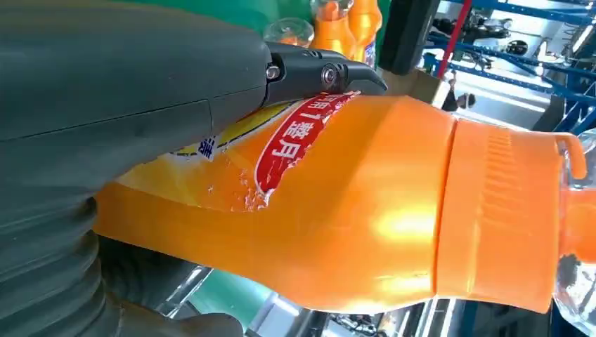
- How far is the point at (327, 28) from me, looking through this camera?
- 0.450 metres
